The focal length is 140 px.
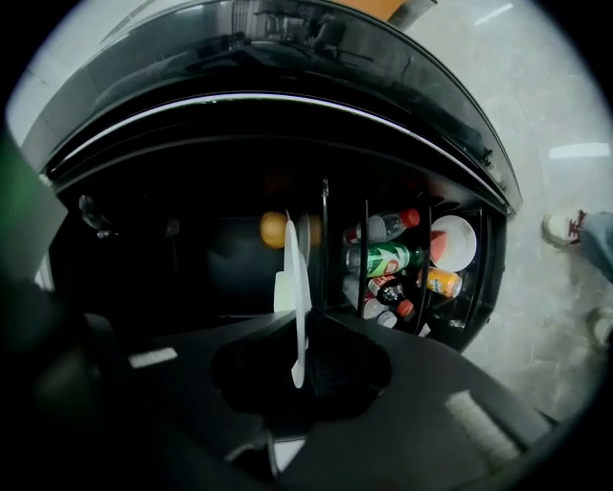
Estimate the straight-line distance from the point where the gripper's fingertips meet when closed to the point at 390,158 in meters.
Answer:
0.139

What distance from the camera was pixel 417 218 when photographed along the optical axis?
0.211m

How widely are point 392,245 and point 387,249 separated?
0.059 ft

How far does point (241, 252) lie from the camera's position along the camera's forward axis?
0.364 meters

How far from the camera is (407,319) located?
270mm

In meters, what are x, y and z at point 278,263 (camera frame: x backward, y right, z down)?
(-0.389, -0.079, 0.055)

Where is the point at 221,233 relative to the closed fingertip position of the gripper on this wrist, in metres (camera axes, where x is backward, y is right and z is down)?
(-0.236, -0.214, -0.077)

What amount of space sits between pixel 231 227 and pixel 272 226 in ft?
0.526

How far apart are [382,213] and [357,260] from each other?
0.385 feet

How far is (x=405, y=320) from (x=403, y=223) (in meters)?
0.226

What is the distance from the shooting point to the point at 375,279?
27.8 centimetres

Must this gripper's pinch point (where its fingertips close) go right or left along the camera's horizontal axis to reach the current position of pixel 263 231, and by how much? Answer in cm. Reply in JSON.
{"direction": "left", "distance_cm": 7.3}

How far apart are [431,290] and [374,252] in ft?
0.906

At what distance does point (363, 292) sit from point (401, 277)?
6.37 inches

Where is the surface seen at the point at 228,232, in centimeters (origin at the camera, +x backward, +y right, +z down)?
(-34.7, -20.3, -2.7)

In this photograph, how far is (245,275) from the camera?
14.75 inches

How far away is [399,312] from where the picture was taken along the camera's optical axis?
22.8 cm

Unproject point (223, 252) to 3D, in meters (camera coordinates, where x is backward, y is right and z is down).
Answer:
(-0.353, -0.221, 0.026)

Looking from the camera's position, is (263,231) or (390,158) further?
(263,231)

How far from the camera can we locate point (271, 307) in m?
0.399

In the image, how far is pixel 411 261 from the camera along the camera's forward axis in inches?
10.72

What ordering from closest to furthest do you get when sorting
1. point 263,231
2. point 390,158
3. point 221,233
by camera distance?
point 390,158 < point 263,231 < point 221,233

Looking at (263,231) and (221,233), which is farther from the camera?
(221,233)

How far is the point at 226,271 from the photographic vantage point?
36.2 cm

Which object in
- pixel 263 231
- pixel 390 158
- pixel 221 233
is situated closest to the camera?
pixel 390 158
